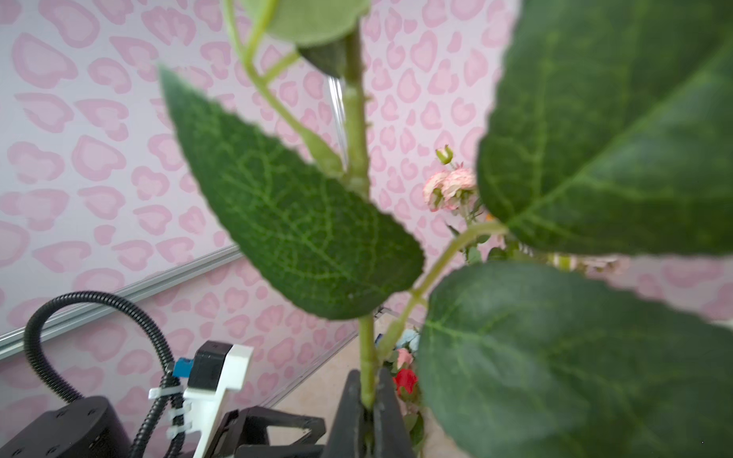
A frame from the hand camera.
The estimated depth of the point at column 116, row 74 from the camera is 0.510 meters.
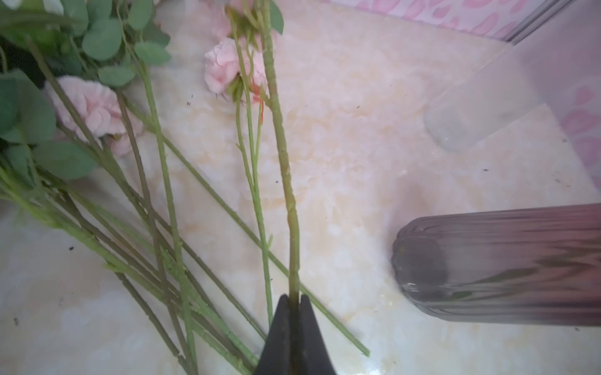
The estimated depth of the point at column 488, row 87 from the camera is 0.271 meters.
